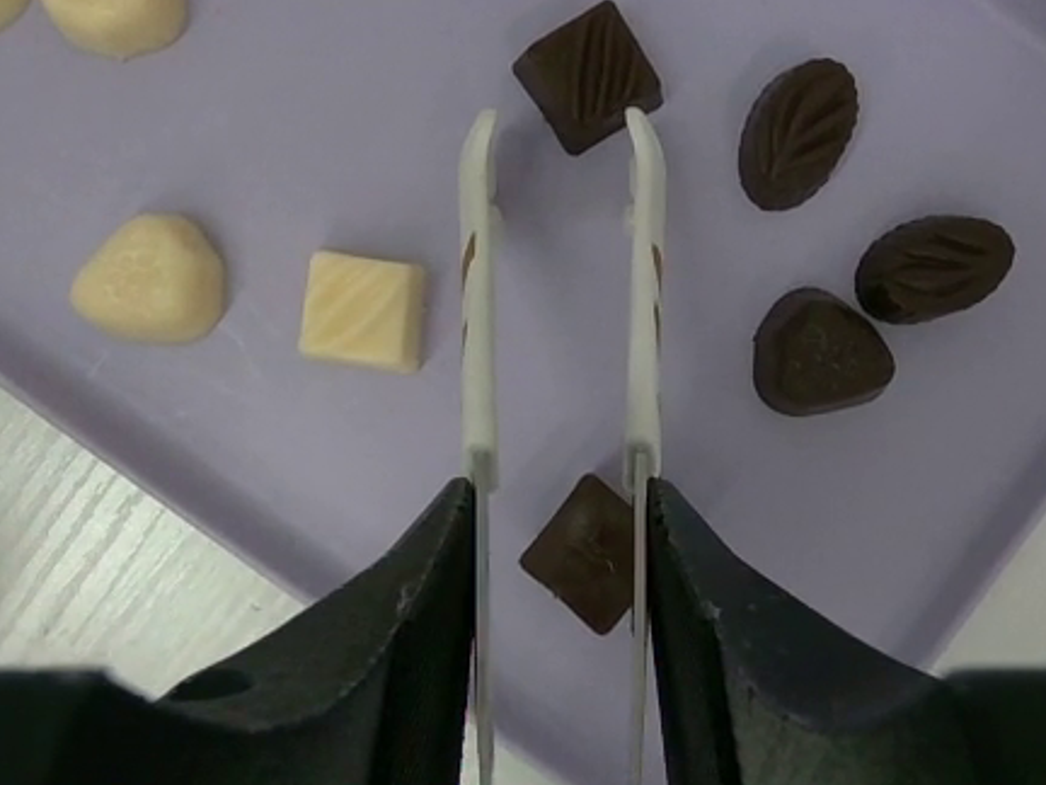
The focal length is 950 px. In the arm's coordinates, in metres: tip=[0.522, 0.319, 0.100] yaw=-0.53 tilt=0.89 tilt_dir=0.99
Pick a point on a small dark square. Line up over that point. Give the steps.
Small dark square: at (579, 558)
Spot straight below the gripper: (540, 470)
Offset right in the picture ≈ 0.008 m
Offset up in the picture ≈ -0.018 m
Picture right, in the arm's axes = (cos(yaw), sin(yaw)) = (cos(-0.53), sin(-0.53)) = (0.863, -0.506)
Picture up, in the arm's axes = (-sin(yaw), cos(yaw)) = (0.506, 0.863)
Move = offset right * picture right + offset up * picture up = 0.008 * (0.863, -0.506) + (-0.018) * (0.506, 0.863) = (-0.002, -0.020) m
Target = tip + move = (0.522, 0.319) + (-0.002, -0.020) = (0.520, 0.299) m
Length of the move = sqrt((-0.002)^2 + (-0.020)^2) = 0.02010 m
Lined up to begin with (within 0.02 m)? 0.02010 >= 0.02, so no
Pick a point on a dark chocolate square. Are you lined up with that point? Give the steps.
Dark chocolate square: at (584, 73)
Spot straight below the gripper: (540, 470)
Offset right in the picture ≈ 0.010 m
Offset up in the picture ≈ 0.092 m
Picture right, in the arm's axes = (cos(yaw), sin(yaw)) = (cos(-0.53), sin(-0.53)) = (0.863, -0.506)
Picture up, in the arm's axes = (-sin(yaw), cos(yaw)) = (0.506, 0.863)
Move = offset right * picture right + offset up * picture up = 0.010 * (0.863, -0.506) + 0.092 * (0.506, 0.863) = (0.055, 0.074) m
Target = tip + move = (0.522, 0.319) + (0.055, 0.074) = (0.577, 0.393) m
Length of the move = sqrt(0.055^2 + 0.074^2) = 0.092 m
Lined up (within 0.02 m)? 0.092 >= 0.02, so no
